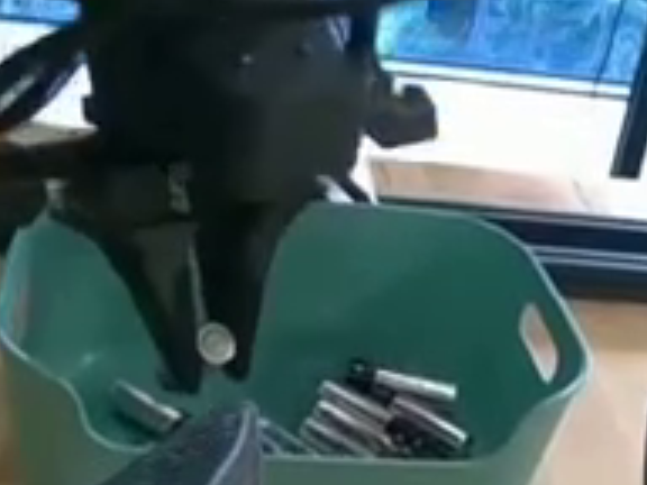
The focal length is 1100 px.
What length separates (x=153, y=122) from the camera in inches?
12.49

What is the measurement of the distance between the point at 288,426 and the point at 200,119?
179mm

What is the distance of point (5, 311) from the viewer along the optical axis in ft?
1.205

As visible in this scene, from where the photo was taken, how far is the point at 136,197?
33.0 centimetres

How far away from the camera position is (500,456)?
14.37 inches

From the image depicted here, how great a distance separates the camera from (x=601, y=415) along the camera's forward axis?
496 mm

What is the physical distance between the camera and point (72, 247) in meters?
0.430

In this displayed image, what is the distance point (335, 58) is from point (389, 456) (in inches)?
6.99

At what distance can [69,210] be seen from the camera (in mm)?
339

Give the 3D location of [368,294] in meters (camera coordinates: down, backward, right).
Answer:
(0.023, -0.481, 0.021)

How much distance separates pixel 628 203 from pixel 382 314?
0.906ft

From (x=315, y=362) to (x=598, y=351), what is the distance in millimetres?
156

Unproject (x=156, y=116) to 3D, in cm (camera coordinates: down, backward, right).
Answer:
(-3.6, -31.6, -4.7)

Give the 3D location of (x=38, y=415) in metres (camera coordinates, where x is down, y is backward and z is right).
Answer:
(0.055, -0.349, -0.090)

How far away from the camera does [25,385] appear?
0.347 m

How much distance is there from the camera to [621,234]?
64.1cm
